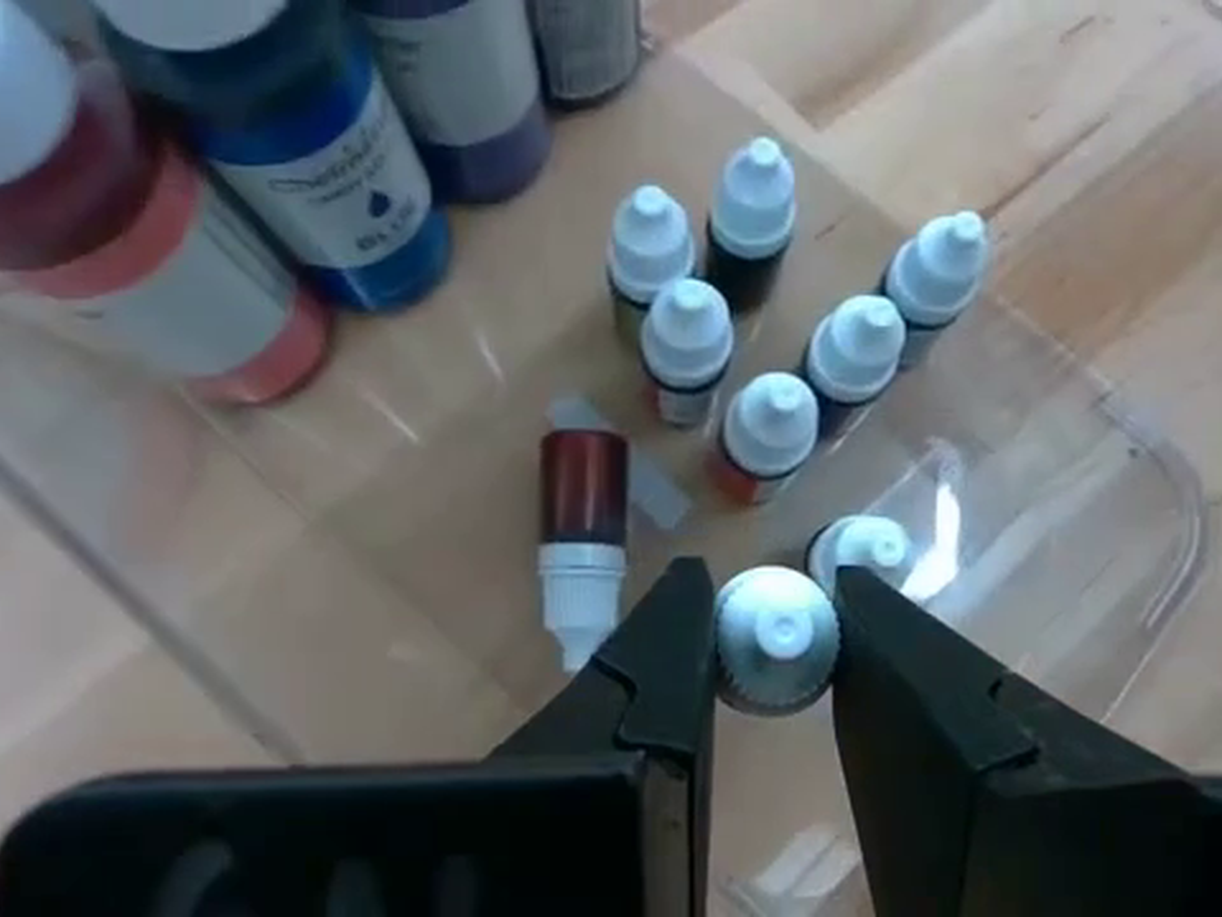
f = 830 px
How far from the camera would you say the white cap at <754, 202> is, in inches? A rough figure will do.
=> It's about 6 in away.
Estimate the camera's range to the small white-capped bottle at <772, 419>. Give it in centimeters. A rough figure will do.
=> It's about 15 cm away.
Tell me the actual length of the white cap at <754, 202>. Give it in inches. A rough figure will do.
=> I'd say 1 in.
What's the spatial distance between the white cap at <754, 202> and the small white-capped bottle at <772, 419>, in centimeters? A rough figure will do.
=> 4 cm or so.
